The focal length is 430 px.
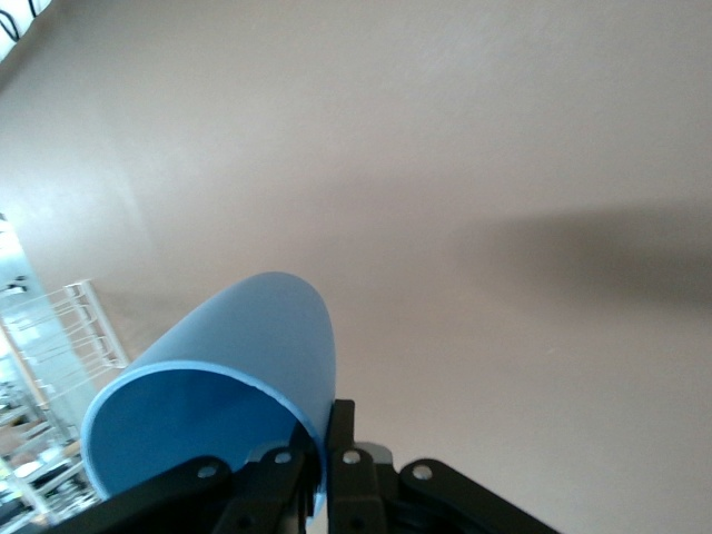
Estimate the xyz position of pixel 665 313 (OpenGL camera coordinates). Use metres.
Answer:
(0.215, -0.031, -0.299)

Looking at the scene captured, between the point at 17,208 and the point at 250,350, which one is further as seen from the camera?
the point at 17,208

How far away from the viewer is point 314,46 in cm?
38.5

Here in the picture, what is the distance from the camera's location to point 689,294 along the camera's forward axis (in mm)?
286

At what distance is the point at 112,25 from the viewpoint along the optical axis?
0.552 meters

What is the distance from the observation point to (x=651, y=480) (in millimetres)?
353

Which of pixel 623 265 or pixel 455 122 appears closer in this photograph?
pixel 623 265

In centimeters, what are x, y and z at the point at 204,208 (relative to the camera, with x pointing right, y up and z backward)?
(-21.2, 8.2, -58.8)

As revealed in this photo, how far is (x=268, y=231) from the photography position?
0.525 m

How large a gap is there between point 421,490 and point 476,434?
38.2 cm

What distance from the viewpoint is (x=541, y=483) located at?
422 millimetres

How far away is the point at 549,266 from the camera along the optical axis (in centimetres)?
33.6

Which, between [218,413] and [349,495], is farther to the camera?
[218,413]

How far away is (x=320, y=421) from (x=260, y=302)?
50mm

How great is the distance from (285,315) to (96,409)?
0.210 ft

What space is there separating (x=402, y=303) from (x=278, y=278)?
0.872ft

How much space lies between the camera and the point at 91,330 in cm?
109.2

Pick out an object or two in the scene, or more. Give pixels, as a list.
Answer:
- cup (239, 379)
